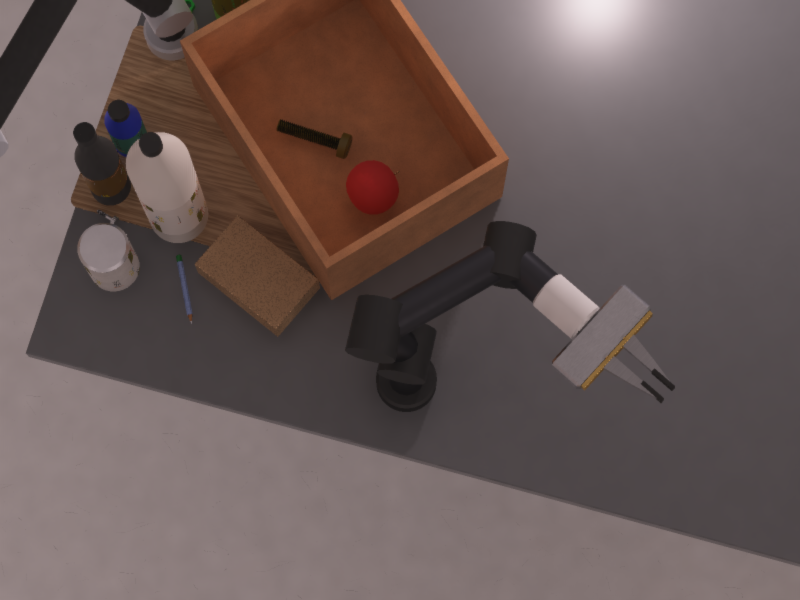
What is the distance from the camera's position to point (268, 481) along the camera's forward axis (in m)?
3.40

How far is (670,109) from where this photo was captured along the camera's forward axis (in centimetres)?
265.3

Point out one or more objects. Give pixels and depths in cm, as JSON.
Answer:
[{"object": "box", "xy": [257, 275], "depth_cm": 253.3}]

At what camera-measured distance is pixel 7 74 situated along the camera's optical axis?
2324 mm

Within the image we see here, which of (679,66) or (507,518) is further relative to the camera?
(507,518)

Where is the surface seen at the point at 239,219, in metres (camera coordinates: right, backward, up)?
(-0.234, -2.555, 0.118)

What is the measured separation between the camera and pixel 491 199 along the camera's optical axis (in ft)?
8.50

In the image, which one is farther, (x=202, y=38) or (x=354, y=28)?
(x=354, y=28)

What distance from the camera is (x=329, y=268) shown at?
2.42 metres

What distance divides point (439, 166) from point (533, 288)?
1.299 feet

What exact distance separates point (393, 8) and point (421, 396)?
1.840ft

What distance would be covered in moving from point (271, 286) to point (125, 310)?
0.738 ft

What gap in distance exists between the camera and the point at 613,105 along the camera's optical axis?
265.5 cm

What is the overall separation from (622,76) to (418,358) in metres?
0.63

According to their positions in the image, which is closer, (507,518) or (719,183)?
(719,183)

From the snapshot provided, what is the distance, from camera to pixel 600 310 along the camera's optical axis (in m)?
2.28

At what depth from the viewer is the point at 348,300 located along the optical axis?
2.58 metres

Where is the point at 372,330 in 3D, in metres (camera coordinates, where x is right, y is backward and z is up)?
(-0.035, -2.235, -0.039)
